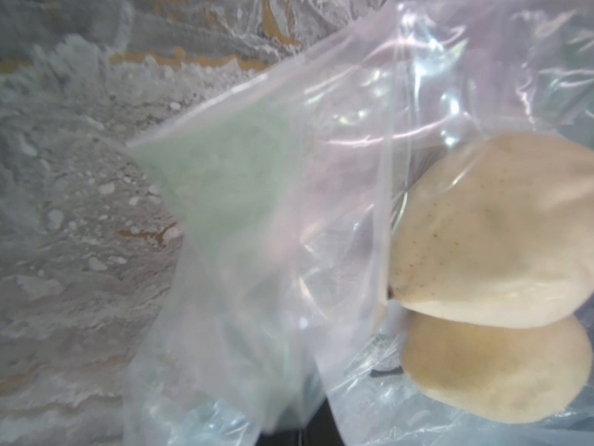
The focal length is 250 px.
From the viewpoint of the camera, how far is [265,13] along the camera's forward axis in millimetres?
80

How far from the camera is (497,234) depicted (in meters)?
0.091

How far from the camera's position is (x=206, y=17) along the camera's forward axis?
2.91 inches

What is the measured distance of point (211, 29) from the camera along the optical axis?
7.5 cm

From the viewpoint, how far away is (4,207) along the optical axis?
0.069 m

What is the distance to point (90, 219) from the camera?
7.8 cm

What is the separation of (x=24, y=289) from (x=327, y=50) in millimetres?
123

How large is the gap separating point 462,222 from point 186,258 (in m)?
0.107

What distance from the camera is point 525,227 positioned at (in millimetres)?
87

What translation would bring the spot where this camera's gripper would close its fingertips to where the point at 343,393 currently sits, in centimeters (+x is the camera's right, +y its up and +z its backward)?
(3.0, -5.7, -7.1)

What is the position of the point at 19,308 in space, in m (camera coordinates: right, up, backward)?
(-0.085, -0.024, -0.077)

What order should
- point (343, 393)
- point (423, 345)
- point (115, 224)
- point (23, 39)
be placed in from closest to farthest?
1. point (23, 39)
2. point (115, 224)
3. point (423, 345)
4. point (343, 393)

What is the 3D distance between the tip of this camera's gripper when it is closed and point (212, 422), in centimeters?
6.4

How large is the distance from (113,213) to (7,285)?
0.034 metres

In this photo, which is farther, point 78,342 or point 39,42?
point 78,342

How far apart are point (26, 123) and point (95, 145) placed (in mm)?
15

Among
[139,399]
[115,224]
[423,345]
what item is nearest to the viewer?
[115,224]

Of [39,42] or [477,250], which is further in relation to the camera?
[477,250]

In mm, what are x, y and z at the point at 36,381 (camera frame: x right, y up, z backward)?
(-88, -50, -86)

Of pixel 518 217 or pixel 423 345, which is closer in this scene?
pixel 518 217

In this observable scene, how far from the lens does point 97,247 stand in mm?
81

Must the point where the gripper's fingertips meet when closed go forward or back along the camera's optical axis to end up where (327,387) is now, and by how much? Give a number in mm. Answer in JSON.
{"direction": "forward", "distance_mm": 61}

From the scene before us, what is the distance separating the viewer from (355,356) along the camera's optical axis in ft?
0.515

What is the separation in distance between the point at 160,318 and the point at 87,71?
79 mm

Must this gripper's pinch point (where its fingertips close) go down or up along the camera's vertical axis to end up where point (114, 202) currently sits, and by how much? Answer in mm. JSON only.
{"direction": "up", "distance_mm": 55}

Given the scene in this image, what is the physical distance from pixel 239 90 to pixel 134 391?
0.116 metres

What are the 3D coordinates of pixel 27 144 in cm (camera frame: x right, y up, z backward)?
(-7.2, 2.0, -6.7)
